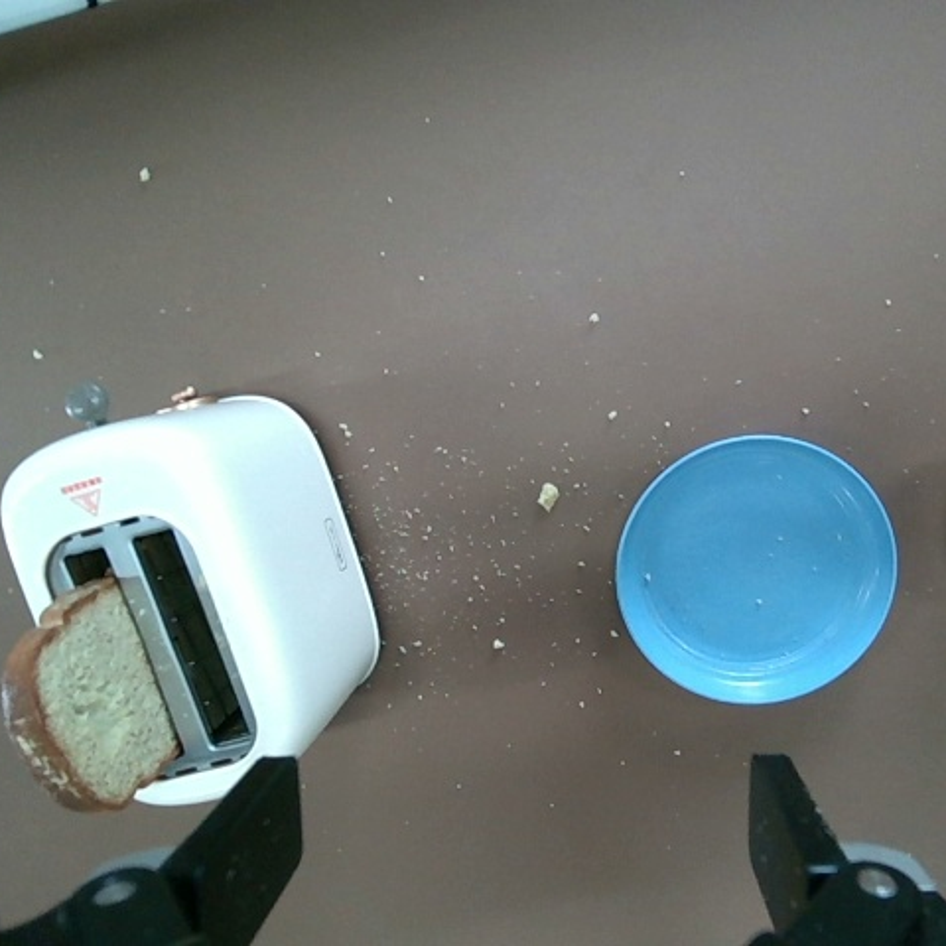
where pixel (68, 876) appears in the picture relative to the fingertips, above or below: Below.
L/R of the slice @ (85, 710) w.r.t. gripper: Left.
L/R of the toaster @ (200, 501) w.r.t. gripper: Left.
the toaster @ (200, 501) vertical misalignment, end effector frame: 3.0 cm up.
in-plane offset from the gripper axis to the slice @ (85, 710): 23.3 cm left, 7.0 cm down.
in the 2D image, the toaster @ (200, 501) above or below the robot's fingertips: Above.
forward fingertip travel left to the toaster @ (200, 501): 24.5 cm.
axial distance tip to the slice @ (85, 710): 20.5 cm.
